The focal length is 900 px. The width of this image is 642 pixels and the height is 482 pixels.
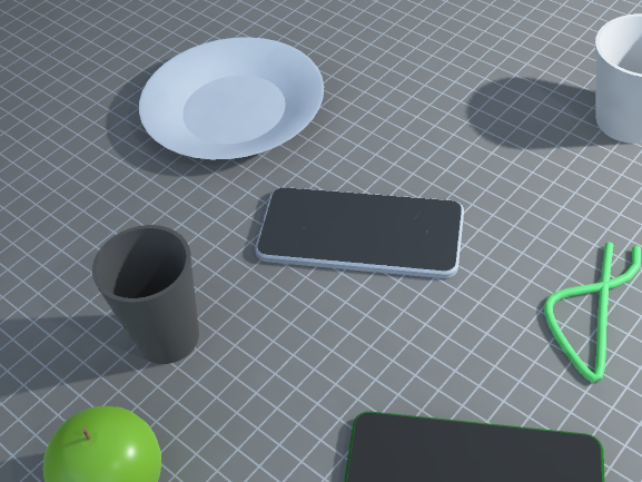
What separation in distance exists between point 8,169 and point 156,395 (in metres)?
0.28

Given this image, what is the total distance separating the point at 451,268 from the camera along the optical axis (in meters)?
0.67

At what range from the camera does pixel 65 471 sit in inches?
20.92

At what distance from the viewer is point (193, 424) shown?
0.61 m

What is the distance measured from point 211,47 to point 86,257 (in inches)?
9.99

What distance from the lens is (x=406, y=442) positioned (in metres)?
0.58

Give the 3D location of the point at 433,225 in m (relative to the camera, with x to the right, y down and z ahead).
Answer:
(0.087, -0.012, 0.703)

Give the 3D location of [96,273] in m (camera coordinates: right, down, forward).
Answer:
(-0.148, 0.021, 0.593)

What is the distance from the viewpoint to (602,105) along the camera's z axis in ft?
2.45

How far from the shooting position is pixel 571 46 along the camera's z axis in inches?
33.30

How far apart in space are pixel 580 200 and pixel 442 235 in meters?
0.12

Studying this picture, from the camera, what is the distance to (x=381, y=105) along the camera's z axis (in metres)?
0.81

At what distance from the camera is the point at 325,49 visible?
2.856 ft

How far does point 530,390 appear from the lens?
612mm

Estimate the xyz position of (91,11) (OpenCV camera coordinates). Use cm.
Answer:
(-24.0, -24.0, 94.2)

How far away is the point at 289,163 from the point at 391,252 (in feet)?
0.45
